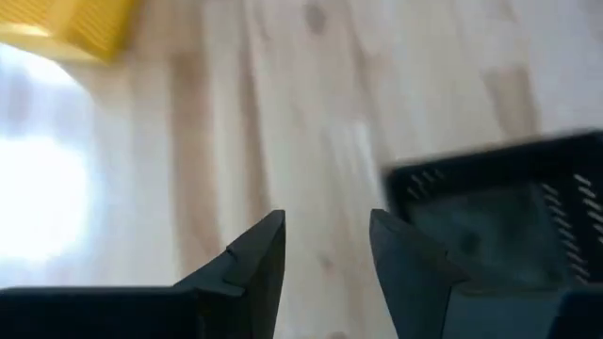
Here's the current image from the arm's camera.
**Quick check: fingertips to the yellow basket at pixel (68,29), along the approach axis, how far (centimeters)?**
That'd be 20.0 cm.

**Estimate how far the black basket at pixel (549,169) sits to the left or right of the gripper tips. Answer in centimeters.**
Probably 16.2 cm right.

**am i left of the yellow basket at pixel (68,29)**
no

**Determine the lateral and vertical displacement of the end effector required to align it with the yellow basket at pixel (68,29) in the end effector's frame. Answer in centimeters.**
Move the gripper 22.2 cm left and 8.3 cm up.

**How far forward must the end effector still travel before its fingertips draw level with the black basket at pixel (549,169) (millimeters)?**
104 mm.

